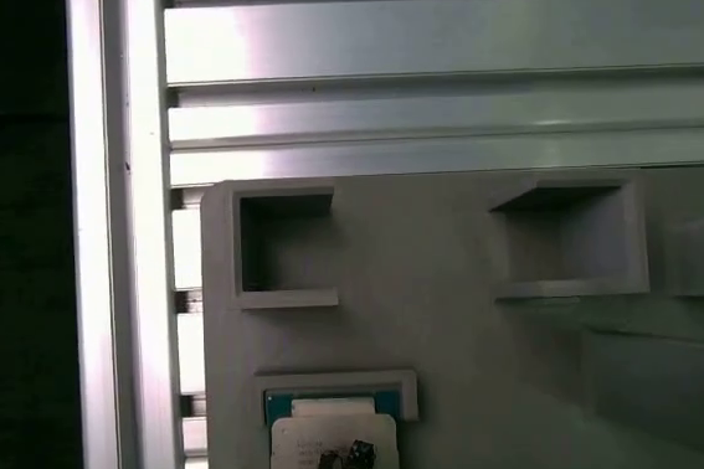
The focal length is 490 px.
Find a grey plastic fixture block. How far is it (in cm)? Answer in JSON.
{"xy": [574, 235], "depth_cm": 17.6}
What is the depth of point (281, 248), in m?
0.185
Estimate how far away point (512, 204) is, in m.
0.172
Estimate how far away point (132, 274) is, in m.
0.190
